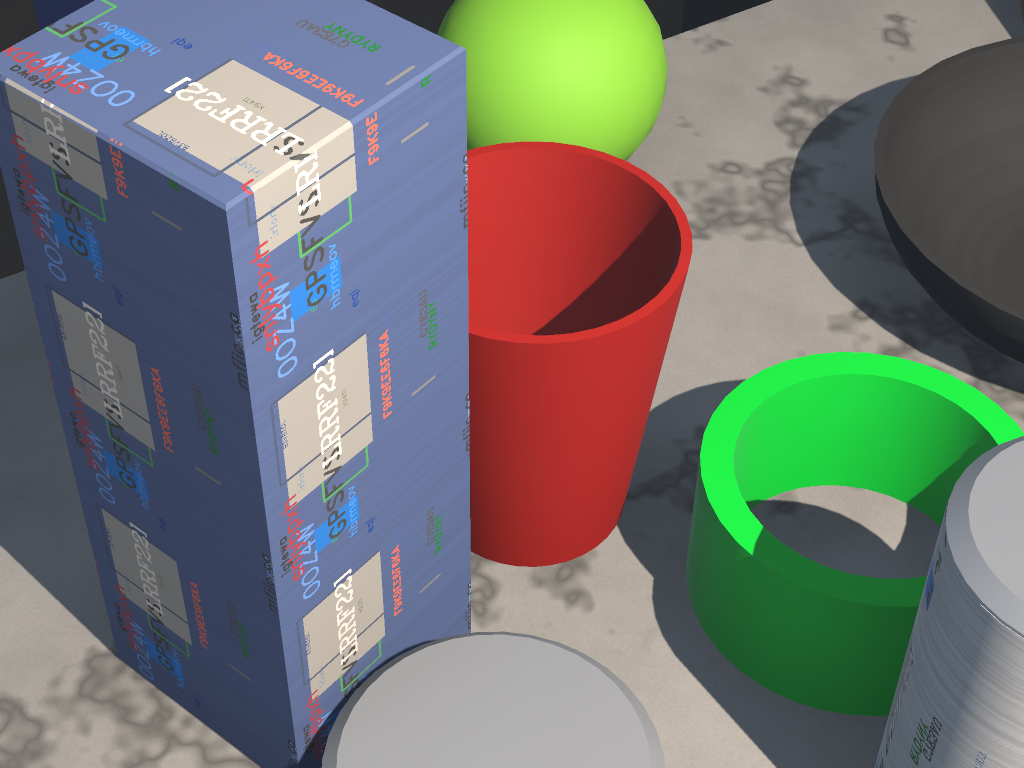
depth reading for point 486,57: 60.2cm
point 370,7 compared to the cup near 570,390, nearer: Point 370,7
range to point 92,433: 42.4cm
point 434,253 vs point 61,435 farther: Point 61,435
distance camera to point 861,485: 54.8cm
point 818,422 depth value: 52.9cm
